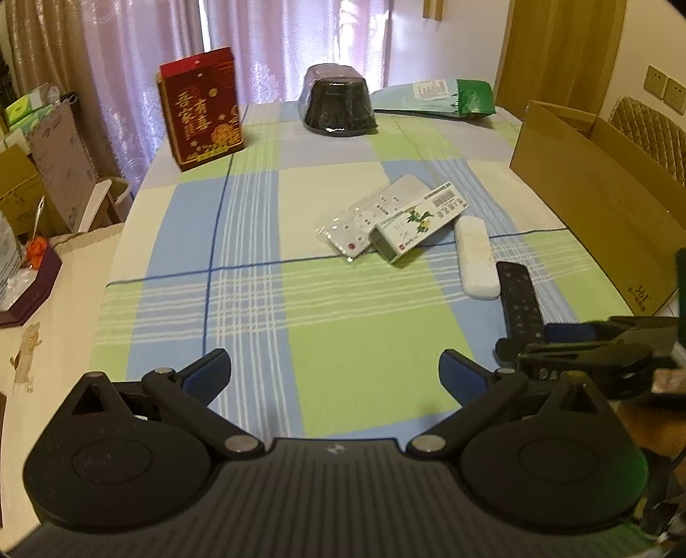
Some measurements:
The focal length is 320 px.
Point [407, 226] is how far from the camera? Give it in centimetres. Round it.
Approximately 30 centimetres
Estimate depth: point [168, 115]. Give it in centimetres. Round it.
Approximately 35 centimetres
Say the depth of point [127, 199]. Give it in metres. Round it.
Approximately 1.25 metres
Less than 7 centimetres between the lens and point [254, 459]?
Yep
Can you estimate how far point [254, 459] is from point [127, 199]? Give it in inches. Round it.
Approximately 62 inches
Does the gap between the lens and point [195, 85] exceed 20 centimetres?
Yep
